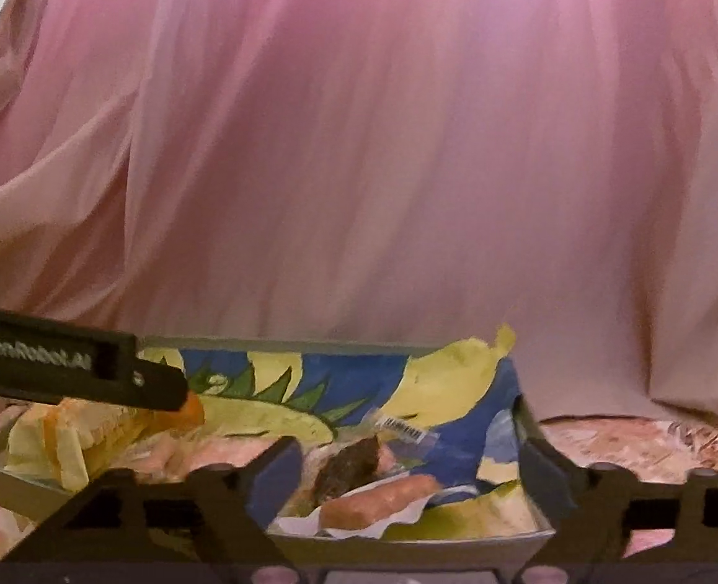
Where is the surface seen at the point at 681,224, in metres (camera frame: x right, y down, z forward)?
(0.347, -0.082, 0.409)

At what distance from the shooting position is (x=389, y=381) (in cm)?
39.5

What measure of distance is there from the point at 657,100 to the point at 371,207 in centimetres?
37.3

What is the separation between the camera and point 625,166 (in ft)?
1.491

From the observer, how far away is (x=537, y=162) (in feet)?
1.376

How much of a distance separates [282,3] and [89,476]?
50.3cm

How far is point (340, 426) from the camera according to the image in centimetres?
32.8

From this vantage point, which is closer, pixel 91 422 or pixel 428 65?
pixel 91 422

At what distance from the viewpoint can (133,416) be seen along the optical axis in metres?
0.280

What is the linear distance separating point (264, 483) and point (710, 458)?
1.218 feet

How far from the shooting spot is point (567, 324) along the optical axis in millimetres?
476

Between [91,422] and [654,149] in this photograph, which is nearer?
[91,422]

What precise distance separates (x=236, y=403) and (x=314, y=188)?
219 mm

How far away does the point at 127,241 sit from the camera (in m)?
0.397

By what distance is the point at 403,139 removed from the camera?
411 mm

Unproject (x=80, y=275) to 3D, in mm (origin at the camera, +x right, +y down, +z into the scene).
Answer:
(-286, -22, 408)

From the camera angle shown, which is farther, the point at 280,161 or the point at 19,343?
the point at 280,161

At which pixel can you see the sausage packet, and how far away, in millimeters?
[379, 501], 185 millimeters
